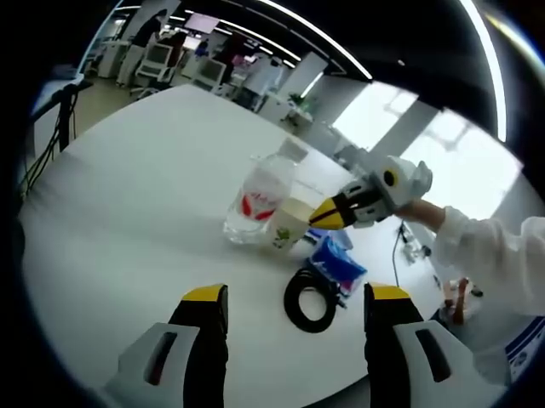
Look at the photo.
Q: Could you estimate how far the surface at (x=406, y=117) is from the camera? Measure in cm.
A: about 254.5 cm
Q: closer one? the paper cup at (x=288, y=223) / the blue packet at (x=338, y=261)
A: the paper cup
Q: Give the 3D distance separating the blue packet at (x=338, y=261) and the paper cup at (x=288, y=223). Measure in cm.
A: about 15.6 cm
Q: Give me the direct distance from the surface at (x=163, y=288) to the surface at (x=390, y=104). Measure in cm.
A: about 424.6 cm
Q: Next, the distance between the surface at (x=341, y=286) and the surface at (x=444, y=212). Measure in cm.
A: about 26.3 cm
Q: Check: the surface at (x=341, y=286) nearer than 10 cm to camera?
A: no
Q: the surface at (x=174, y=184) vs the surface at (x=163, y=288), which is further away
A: the surface at (x=174, y=184)
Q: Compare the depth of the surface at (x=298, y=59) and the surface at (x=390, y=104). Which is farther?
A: the surface at (x=298, y=59)
